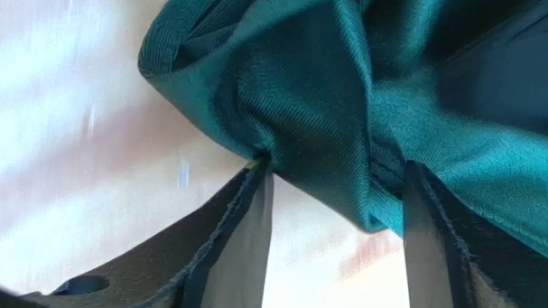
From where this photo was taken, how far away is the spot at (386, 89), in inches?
5.2 inches, roughly.
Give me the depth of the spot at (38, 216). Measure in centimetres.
Depth: 15.6 centimetres.
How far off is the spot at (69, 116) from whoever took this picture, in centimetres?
About 14.6 centimetres from the camera.
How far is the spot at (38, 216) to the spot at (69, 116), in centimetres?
It's about 2.9 centimetres.
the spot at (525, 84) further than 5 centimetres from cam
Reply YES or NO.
YES
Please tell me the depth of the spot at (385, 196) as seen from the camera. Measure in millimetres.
Roughly 146 millimetres.
